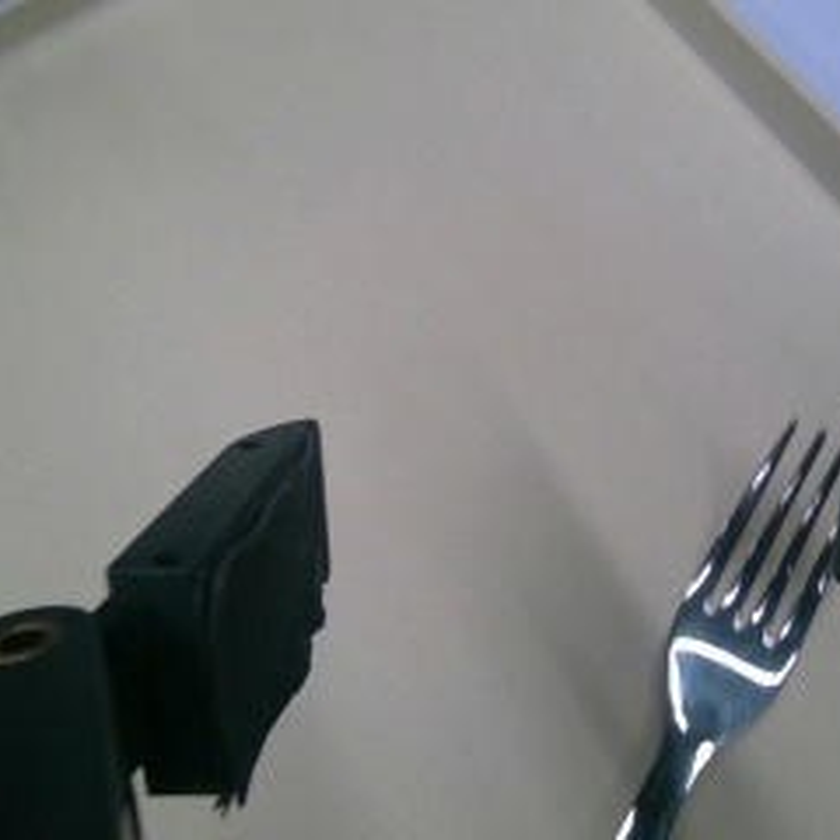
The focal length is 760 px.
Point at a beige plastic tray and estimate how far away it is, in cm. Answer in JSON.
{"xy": [502, 232], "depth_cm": 20.4}
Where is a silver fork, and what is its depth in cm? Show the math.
Position in the image: (733, 649)
Opposite edges: (676, 616), (792, 664)
Size in the image = √((792 - 676)² + (664 - 616)²) = 126 px
True size ≈ 2.5 cm
Depth = focal length × true size / size in the image = 760 × 2.5 / 126 = 15.1 cm
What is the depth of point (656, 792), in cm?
15.1
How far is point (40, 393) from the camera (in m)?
0.203
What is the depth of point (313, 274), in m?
0.207
